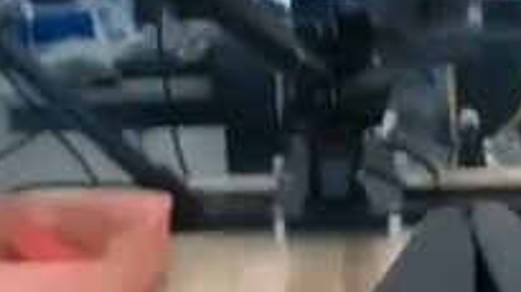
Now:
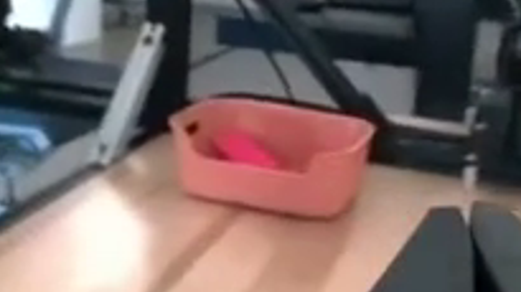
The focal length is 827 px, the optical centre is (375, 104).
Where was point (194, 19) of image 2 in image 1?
out of view
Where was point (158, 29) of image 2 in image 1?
out of view
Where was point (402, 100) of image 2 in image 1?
[214, 159]
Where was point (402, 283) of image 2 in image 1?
on the gripper
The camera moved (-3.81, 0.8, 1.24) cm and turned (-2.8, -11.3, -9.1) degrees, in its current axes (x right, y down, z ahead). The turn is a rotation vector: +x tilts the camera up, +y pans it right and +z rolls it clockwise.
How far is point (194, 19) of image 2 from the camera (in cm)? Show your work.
In image 1: out of view, so can't triangulate
Depth ~ 84.5 cm
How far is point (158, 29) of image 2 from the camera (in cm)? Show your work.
In image 1: out of view, so can't triangulate
Depth ~ 82.2 cm
